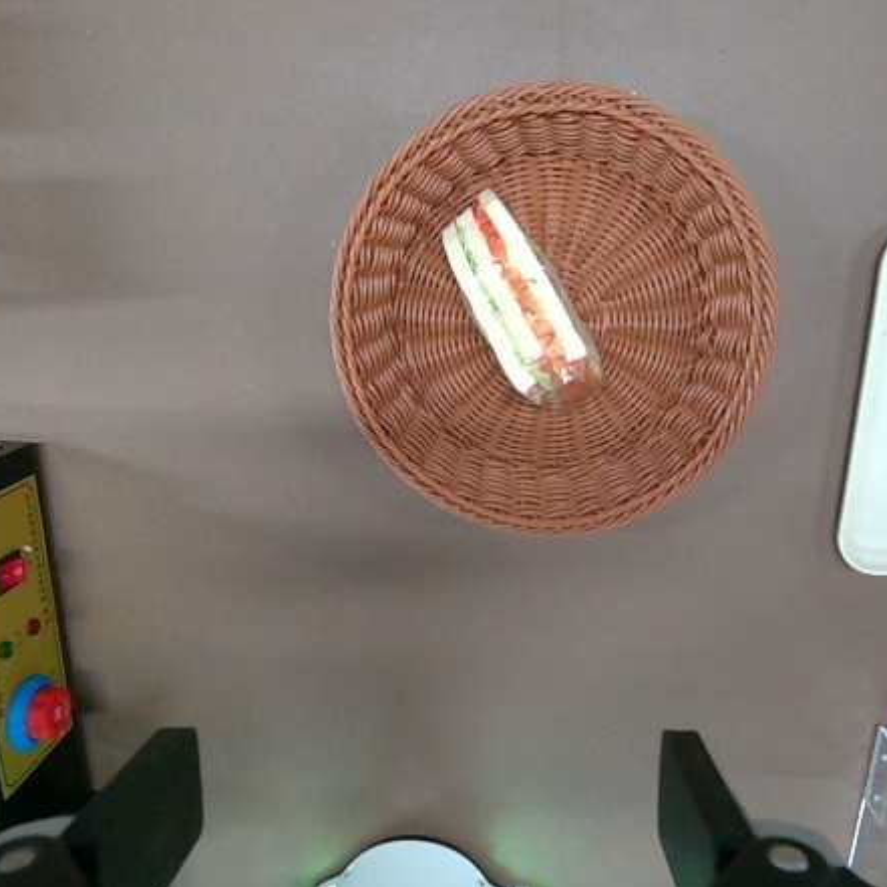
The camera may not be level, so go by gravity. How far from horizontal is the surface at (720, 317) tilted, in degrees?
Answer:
Approximately 59°.
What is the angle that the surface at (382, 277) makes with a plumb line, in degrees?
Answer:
Approximately 29°.
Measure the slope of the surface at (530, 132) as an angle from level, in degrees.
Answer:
Approximately 65°.
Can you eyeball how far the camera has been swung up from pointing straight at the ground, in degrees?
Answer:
Approximately 16°.
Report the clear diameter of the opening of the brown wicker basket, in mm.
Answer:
Approximately 272 mm.
